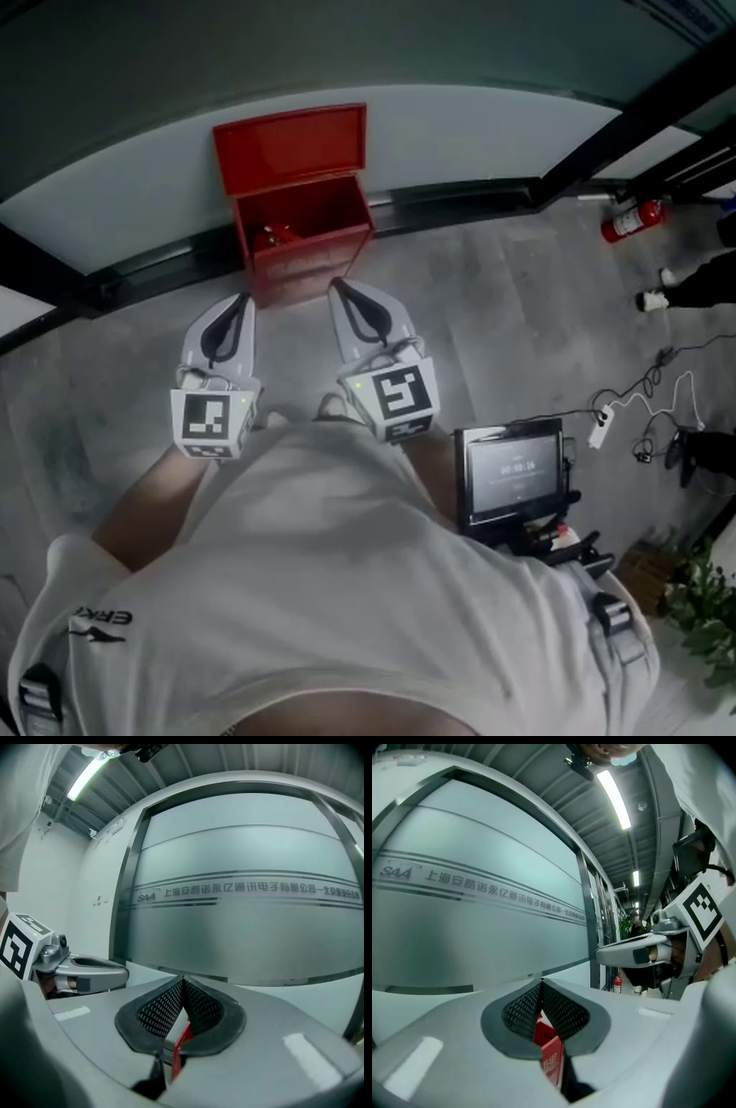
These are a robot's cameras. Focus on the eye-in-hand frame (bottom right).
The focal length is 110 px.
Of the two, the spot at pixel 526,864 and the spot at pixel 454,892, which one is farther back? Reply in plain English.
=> Farther: the spot at pixel 526,864
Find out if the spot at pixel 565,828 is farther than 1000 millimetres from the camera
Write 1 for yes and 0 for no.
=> 1
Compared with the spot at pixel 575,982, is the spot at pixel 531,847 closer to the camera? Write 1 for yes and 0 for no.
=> 1
